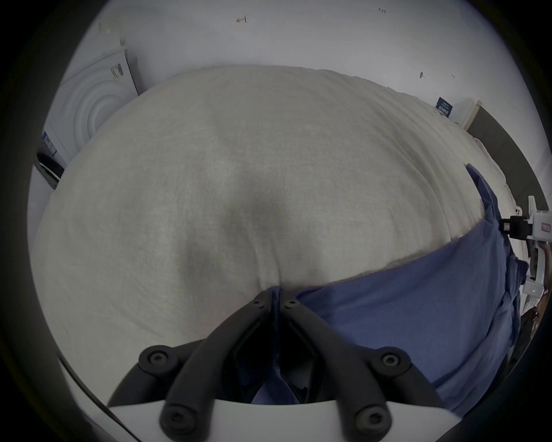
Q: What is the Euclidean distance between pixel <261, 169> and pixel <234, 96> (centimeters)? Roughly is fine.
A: 22 centimeters
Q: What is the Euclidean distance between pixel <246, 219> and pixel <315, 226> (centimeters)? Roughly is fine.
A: 5 centimeters
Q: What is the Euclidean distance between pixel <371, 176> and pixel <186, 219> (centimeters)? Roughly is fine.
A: 19 centimeters
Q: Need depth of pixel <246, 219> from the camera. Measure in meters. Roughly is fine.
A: 0.13 meters
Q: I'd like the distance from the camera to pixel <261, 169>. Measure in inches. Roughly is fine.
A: 6 inches
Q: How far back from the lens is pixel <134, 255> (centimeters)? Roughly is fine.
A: 11 centimeters
